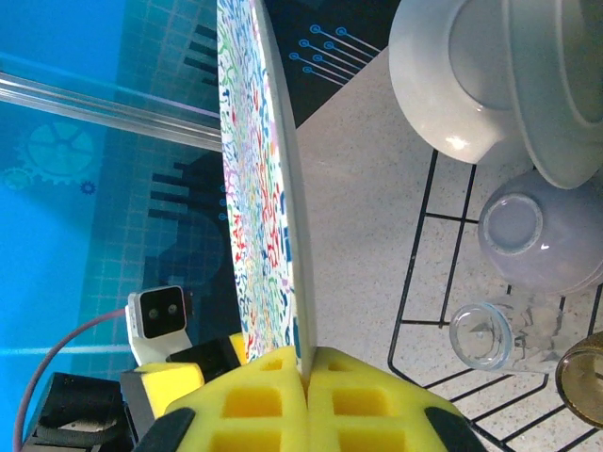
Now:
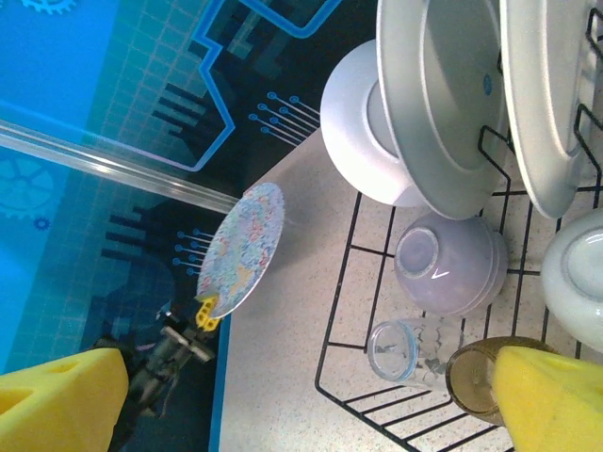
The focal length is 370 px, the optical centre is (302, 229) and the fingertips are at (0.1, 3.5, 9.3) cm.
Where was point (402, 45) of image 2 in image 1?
out of view
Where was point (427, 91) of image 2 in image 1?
[561, 7]
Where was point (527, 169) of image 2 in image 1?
out of view
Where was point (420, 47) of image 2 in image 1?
out of view
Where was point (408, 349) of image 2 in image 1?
[501, 338]
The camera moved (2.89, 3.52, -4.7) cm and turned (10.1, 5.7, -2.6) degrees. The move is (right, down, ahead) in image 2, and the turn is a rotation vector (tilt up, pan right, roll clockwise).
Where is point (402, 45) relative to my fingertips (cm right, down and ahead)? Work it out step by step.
Same point in image 1: out of view, so can't triangulate
Depth by eye: about 25.3 cm
Right of the camera = (x - centre x) * depth / focal length = (402 - 302) * 25.3 / 370 = 6.8 cm
Down from the camera = (y - centre y) * depth / focal length = (45 - 229) * 25.3 / 370 = -12.6 cm
Offset = (right, down, depth) - fingertips = (6.8, -12.6, 25.3) - (0.1, 3.5, 9.3) = (6.7, -16.1, 16.0) cm
Is that point where the fingertips would close? no
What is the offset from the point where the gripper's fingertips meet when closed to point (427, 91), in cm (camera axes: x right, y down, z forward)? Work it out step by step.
Same point in image 1: (561, 7)
Lens distortion: small
Without the rotation = (561, 7) rotated by (-10.1, -5.7, 2.6) degrees = (499, 107)
Shift in x = 499 - 427 = 72 px
Pixels from centre = 499 - 302 = 197 px
Depth = (focal length * move right - pixels from centre * move ahead) / shift = (370 * 2.89 - 197 * (-4.7)) / 72 = (1069.3 - (-925.9)) / 72 = 1995.2 / 72 = 27.7 cm
Right of the camera = (x - centre x) * depth / focal length = (427 - 302) * 27.7 / 370 = 9.4 cm
Down from the camera = (y - centre y) * depth / focal length = (91 - 229) * 27.7 / 370 = -10.3 cm
Offset = (right, down, depth) - fingertips = (9.4, -10.3, 27.7) - (0.1, 3.5, 9.3) = (9.3, -13.8, 18.4) cm
Is that point where the fingertips would close? no
